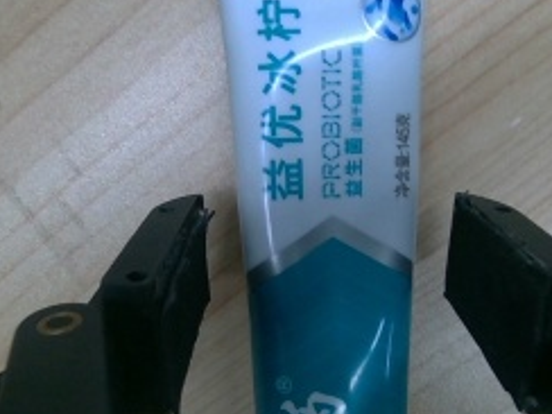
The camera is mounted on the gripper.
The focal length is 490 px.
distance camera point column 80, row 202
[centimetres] 11.6 cm
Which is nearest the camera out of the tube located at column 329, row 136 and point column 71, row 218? The tube located at column 329, row 136
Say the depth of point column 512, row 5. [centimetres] 10.7 cm
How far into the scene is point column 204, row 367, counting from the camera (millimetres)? 122 mm
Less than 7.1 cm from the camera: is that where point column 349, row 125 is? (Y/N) N
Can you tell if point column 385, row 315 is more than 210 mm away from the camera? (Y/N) N
